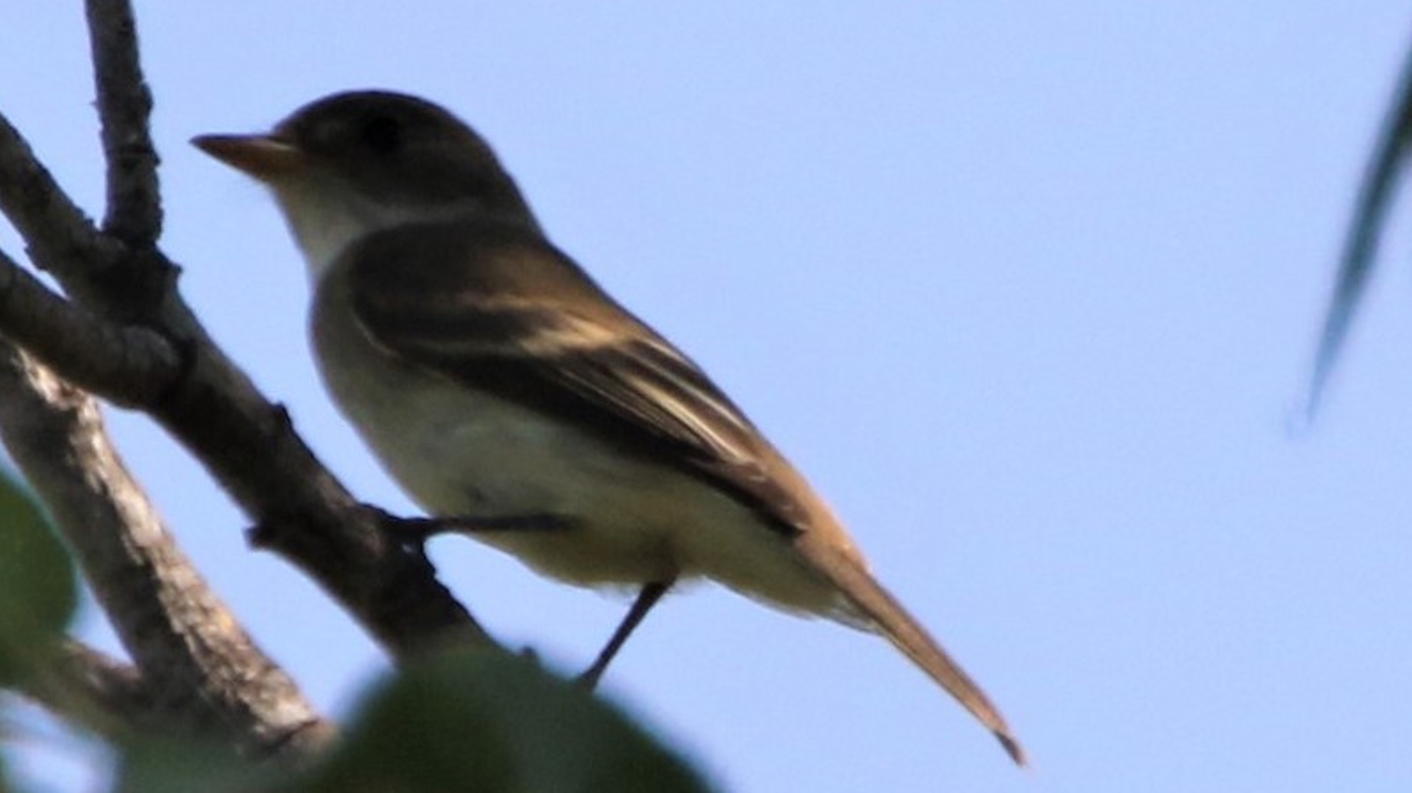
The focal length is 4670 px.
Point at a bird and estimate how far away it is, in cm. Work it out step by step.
Position in the image: (543, 387)
Endpoints: (205, 133), (1020, 763)
Apparent span = √((1020 - 205)² + (763 - 133)²) = 1030 px
Real span ≈ 13.3 cm
Depth = focal length · real span / apparent span = 4670 · 13.3 / 1030 = 60.3 cm
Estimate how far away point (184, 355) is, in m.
0.415
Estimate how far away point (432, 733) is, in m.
0.266
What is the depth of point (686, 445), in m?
0.585
